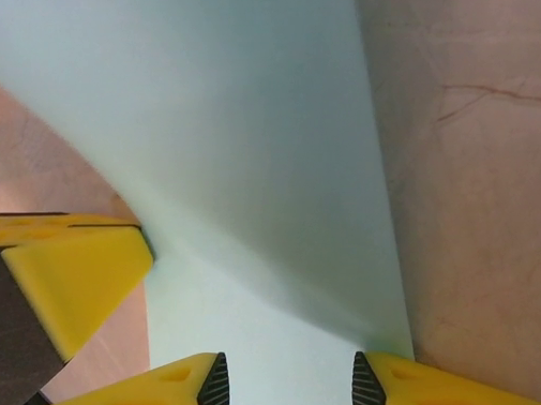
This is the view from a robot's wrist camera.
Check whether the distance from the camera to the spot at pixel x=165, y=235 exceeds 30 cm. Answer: no
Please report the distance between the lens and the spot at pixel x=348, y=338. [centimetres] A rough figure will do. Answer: 10 cm
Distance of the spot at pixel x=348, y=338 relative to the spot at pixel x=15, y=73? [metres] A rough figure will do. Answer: 0.16 m
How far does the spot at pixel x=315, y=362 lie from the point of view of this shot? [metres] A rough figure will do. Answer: 0.11 m
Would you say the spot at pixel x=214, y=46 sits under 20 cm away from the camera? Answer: yes
